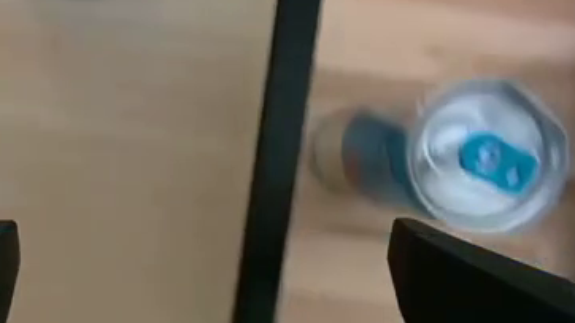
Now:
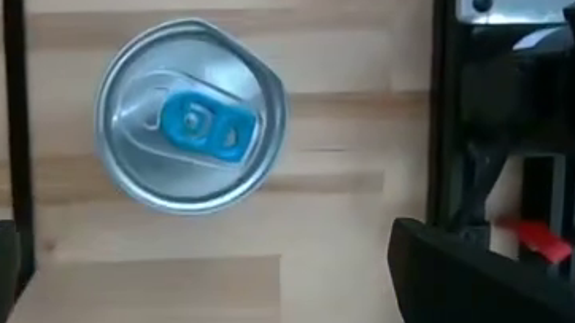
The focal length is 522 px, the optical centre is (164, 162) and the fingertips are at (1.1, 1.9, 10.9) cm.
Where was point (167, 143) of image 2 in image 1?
[462, 170]
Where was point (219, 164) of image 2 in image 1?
[500, 191]
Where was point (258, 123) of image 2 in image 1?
[537, 164]
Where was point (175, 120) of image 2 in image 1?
[471, 153]
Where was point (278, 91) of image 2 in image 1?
[557, 141]
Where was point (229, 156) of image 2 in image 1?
[511, 186]
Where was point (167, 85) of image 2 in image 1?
[469, 125]
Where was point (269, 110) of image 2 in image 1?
[545, 156]
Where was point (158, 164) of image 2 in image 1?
[448, 185]
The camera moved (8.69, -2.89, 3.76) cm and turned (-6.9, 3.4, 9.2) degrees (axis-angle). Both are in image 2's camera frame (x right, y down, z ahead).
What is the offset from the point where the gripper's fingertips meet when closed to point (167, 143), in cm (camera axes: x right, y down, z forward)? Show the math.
Match in image 1: (462, 170)
Lens distortion: small
Corrected for the turn = (462, 170) rotated by (6.9, -3.4, -9.2) degrees = (418, 63)
Parallax in x = 418 - 167 = 251 px
Pixels from centre = 418 - 164 = 254 px
Depth = (focal length · move right - pixels from centre · move ahead) / parallax = (522 · 8.69 - 254 · 3.76) / 251 = (4536.18 - 955.04) / 251 = 3581.14 / 251 = 14.3 cm
Right of the camera = (x - centre x) · depth / focal length = (167 - 164) · 14.3 / 522 = 0.1 cm
Down from the camera = (y - centre y) · depth / focal length = (143 - 162) · 14.3 / 522 = -0.5 cm
From the fingertips = (right, down, depth) - fingertips = (0.1, -0.5, 14.3) - (1.1, 1.9, 10.9) = (-1.0, -2.4, 3.4) cm
If I closed now, would that point be between the fingertips? no
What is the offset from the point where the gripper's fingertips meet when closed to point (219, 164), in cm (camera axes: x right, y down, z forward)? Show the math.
Match in image 1: (500, 191)
Lens distortion: small
Corrected for the turn = (500, 191) rotated by (6.9, -3.4, -9.2) degrees = (455, 78)
Parallax in x = 455 - 219 = 236 px
Pixels from centre = 455 - 164 = 291 px
Depth = (focal length · move right - pixels from centre · move ahead) / parallax = (522 · 8.69 - 291 · 3.76) / 236 = (4536.18 - 1094.16) / 236 = 3442.02 / 236 = 14.6 cm
Right of the camera = (x - centre x) · depth / focal length = (219 - 164) · 14.6 / 522 = 1.5 cm
Down from the camera = (y - centre y) · depth / focal length = (164 - 162) · 14.6 / 522 = 0.1 cm
From the fingertips = (right, down, depth) - fingertips = (1.5, 0.1, 14.6) - (1.1, 1.9, 10.9) = (0.4, -1.8, 3.7) cm
If I closed now, would that point be between the fingertips? no
